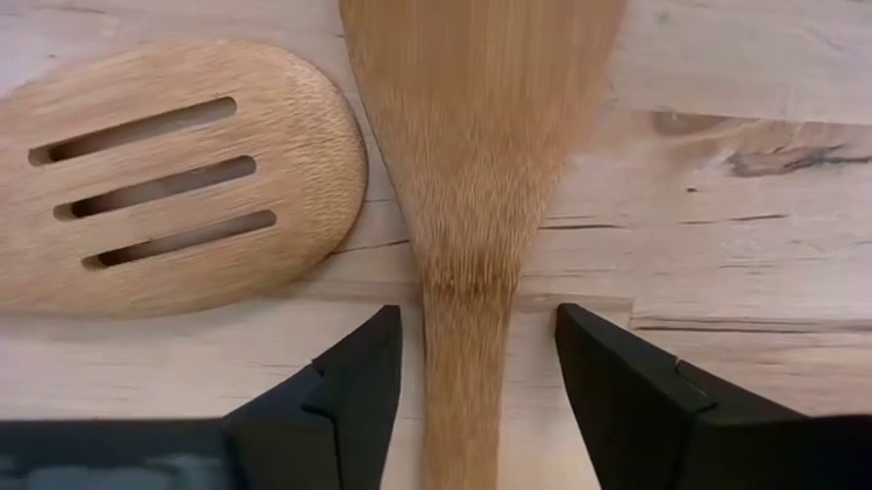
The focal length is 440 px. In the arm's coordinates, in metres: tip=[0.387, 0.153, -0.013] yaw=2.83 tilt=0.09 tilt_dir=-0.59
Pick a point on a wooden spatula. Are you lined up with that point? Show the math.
Wooden spatula: at (476, 162)
Going straight down, the gripper lands at: (487, 320)
Error right in the image: about -0.004 m
Error up in the image: about 0.041 m
Image right, in the arm's axes = (cos(yaw), sin(yaw)) = (cos(2.83), sin(2.83)) = (-0.952, 0.307)
Image up, in the arm's axes = (-sin(yaw), cos(yaw)) = (-0.307, -0.952)
Move = error right * image right + error up * image up = -0.004 * (-0.952, 0.307) + 0.041 * (-0.307, -0.952) = (-0.009, -0.040) m
Goal = tip + move = (0.387, 0.153) + (-0.009, -0.040) = (0.378, 0.113) m
Length of the move = sqrt((-0.009)^2 + (-0.040)^2) = 0.041 m
Lined up (within 0.02 m)? 0.041 >= 0.02, so no
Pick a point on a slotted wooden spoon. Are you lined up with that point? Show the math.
Slotted wooden spoon: at (162, 172)
Going straight down, the gripper lands at: (487, 320)
Error right in the image: about -0.066 m
Error up in the image: about 0.039 m
Image right, in the arm's axes = (cos(yaw), sin(yaw)) = (cos(2.83), sin(2.83)) = (-0.952, 0.307)
Image up, in the arm's axes = (-sin(yaw), cos(yaw)) = (-0.307, -0.952)
Move = error right * image right + error up * image up = -0.066 * (-0.952, 0.307) + 0.039 * (-0.307, -0.952) = (0.051, -0.057) m
Goal = tip + move = (0.387, 0.153) + (0.051, -0.057) = (0.438, 0.096) m
Length of the move = sqrt(0.051^2 + (-0.057)^2) = 0.076 m
Lined up (within 0.02 m)? 0.076 >= 0.02, so no
